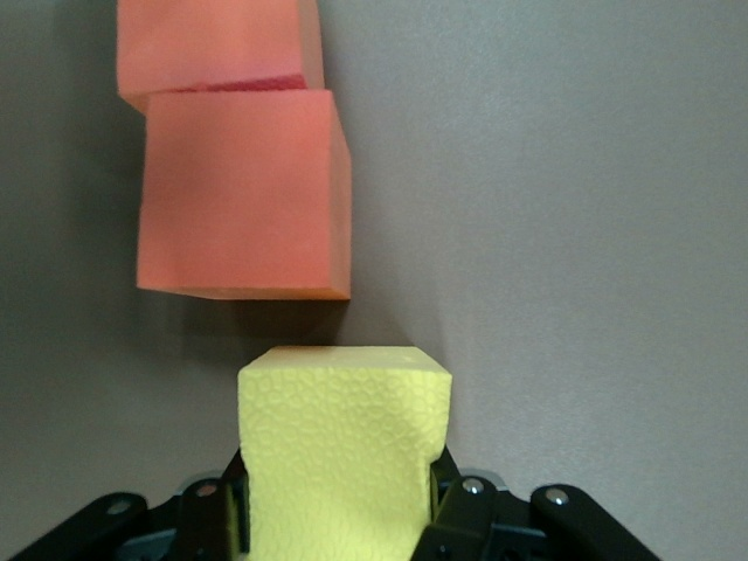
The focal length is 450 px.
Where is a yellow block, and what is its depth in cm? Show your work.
Pixel: (344, 423)
Opposite edges: (242, 454), (438, 454)
Apparent size = 438 - 242 = 196 px
True size ≈ 5.4 cm
Distance from the camera = focal length · true size / apparent size = 450 · 5.4 / 196 = 12.4 cm
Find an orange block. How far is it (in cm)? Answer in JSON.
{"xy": [246, 210], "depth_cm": 13.5}
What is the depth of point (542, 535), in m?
0.101
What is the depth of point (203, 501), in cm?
11.0
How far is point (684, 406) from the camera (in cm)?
17.8
